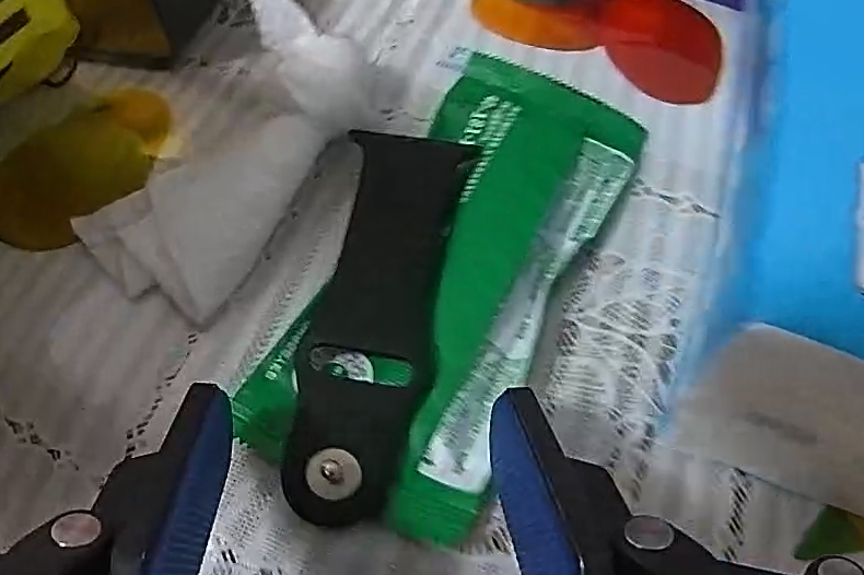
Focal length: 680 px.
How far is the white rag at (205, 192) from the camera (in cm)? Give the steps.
True size ≈ 8.4 cm
Endpoints: (126, 290), (334, 36)
Size in the image = sqrt((334 - 126)^2 + (290 - 36)^2) = 328 px
Depth = focal length * true size / size in the image = 680 * 8.4 / 328 = 17.4 cm
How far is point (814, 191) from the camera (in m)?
0.092
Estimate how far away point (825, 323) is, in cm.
8.0
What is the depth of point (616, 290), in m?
0.148
